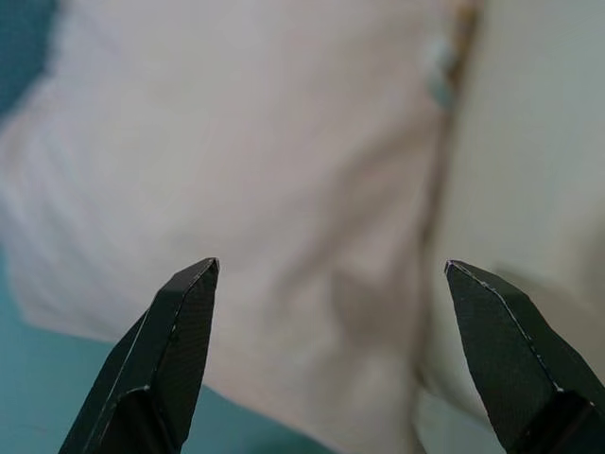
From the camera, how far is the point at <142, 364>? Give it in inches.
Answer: 2.8
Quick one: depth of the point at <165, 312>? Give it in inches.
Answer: 3.2
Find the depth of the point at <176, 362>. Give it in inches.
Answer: 3.0
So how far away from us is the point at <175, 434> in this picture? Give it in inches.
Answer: 3.0
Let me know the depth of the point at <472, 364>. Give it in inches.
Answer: 3.8
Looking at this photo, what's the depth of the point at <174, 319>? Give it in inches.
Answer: 3.1
